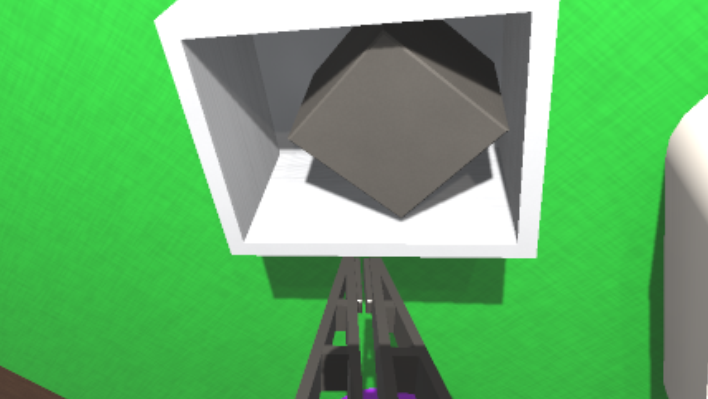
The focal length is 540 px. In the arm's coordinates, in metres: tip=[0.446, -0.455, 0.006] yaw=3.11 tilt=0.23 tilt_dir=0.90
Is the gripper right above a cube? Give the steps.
Cube: pixel (401, 110)
Going straight down, the gripper lands at: (381, 127)
Gap right in the image ≈ 0.007 m
Gap up in the image ≈ 0.037 m
Image right, in the arm's axes = (cos(yaw), sin(yaw)) = (cos(3.11), sin(3.11)) = (-1.000, 0.032)
Image up, in the arm's axes = (-sin(yaw), cos(yaw)) = (-0.032, -1.000)
Move = gap right · image right + gap up · image up = 0.007 · (-1.000, 0.032) + 0.037 · (-0.032, -1.000) = (-0.008, -0.037) m
New position = tip + move = (0.446, -0.455) + (-0.008, -0.037) = (0.438, -0.492) m
Length of the move = √((-0.008)² + (-0.037)²) = 0.038 m
Lined up (within 0.02 m)? 0.038 ≥ 0.02, so no
